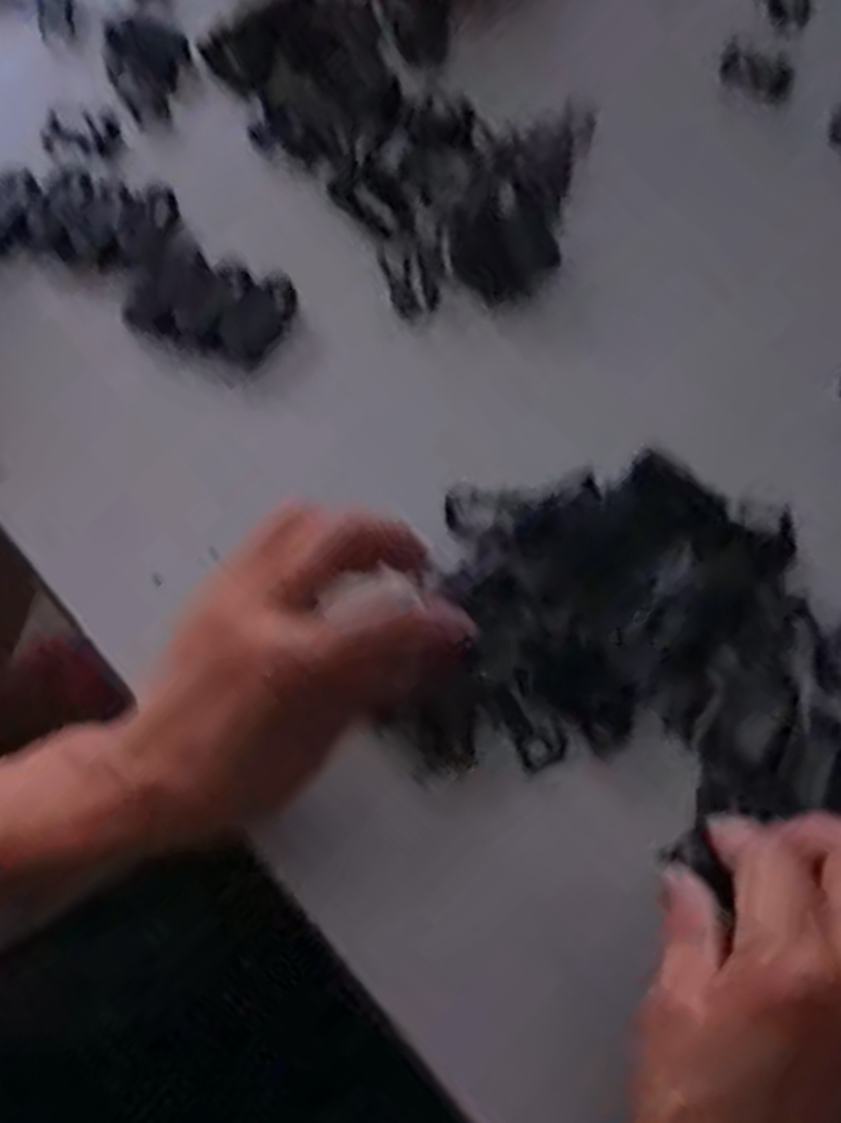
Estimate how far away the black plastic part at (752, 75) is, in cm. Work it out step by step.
Opposite edges: (720, 61), (793, 82)
Actual size ≈ 4.3 cm
Size in pixels = √((793 - 720)² + (82 - 61)²) = 76 px
Focal length ≈ 1100 px
Distance from the camera = focal length × actual size / size in pixels = 1100 × 4.3 / 76 = 62.2 cm
